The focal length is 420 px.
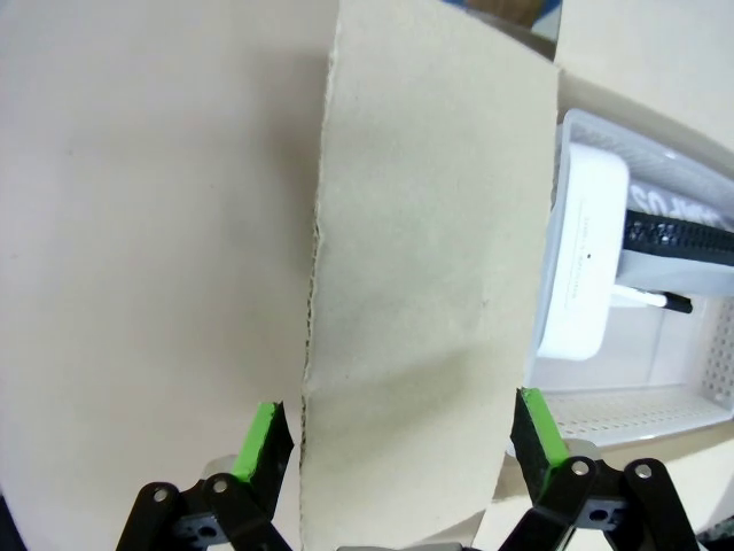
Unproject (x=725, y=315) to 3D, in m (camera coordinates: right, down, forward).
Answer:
(0.367, 0.034, 0.312)

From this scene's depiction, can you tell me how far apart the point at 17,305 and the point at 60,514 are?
0.736 feet

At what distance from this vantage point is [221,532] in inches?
3.75

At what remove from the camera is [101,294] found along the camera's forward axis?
0.872 ft

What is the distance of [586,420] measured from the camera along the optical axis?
0.28m

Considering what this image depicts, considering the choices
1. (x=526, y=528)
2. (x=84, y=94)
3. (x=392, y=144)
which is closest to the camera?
(x=526, y=528)

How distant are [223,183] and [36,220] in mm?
165

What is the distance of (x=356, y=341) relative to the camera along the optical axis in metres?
0.15

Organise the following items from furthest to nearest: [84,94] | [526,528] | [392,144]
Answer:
[84,94] > [392,144] > [526,528]

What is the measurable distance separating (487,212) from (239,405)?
228 millimetres

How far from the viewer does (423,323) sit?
0.15 meters

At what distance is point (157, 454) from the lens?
29.0 centimetres

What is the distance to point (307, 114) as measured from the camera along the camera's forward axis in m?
0.26

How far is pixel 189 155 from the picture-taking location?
0.842 feet

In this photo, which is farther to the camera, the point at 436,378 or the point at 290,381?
the point at 290,381

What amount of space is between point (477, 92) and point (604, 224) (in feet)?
0.40

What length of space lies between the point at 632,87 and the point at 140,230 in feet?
1.06

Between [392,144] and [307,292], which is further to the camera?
[307,292]

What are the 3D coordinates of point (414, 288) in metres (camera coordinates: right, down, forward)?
(0.017, 0.002, 0.150)

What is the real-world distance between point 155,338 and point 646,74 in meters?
0.36

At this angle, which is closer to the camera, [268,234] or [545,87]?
[545,87]

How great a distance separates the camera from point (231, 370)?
0.930 feet

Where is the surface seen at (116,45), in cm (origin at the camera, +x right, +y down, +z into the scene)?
(-18.8, -17.7, 23.6)
